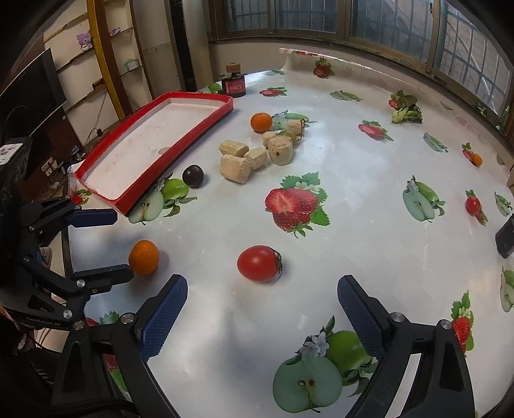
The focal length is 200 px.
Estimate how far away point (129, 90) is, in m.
1.38
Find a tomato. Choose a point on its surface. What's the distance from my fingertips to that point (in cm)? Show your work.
Where the fingertips would meet: at (263, 275), depth: about 12.9 cm
Tomato: at (259, 263), depth: about 15.4 cm
Forward = object depth - fingertip depth = 15.4 - 12.9 = 2.5 cm
Right of the fingertips: about -0.3 cm
Down from the fingertips: about -0.4 cm
Distance = sqrt(forward^2 + right^2 + down^2) = sqrt(2.5^2 + (-0.3)^2 + (-0.4)^2) = 2.5 cm
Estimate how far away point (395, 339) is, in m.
0.05
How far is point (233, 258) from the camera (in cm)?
18.5
